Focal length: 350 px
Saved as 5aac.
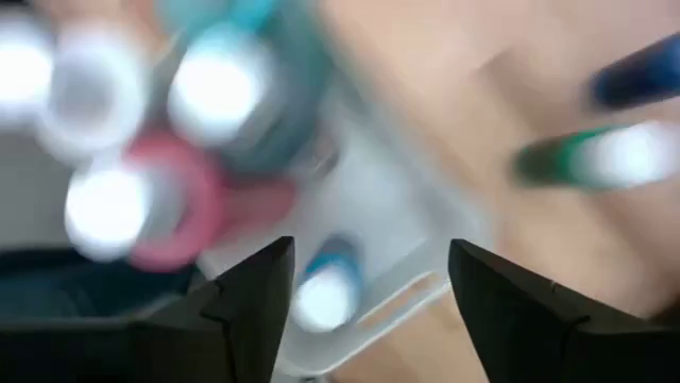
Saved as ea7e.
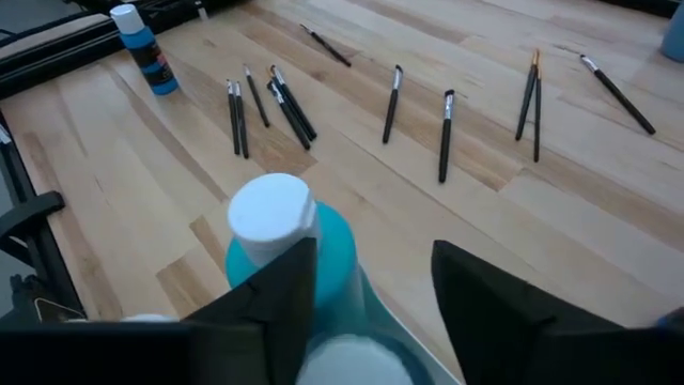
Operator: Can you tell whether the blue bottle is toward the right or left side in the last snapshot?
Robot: left
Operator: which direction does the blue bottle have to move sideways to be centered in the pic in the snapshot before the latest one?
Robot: left
